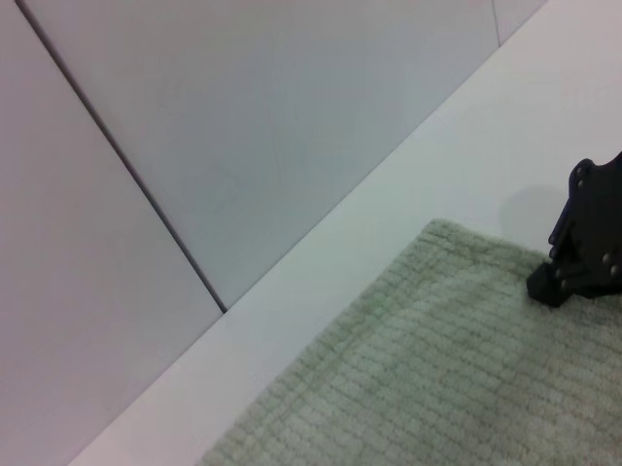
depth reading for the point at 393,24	49.1 centimetres.
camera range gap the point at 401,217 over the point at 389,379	11.8 centimetres.
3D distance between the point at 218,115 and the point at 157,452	22.5 centimetres.
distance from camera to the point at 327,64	45.4 centimetres.
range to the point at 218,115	40.2 centimetres.
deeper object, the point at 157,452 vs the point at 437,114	The point at 437,114.
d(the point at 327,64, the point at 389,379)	24.2 centimetres.
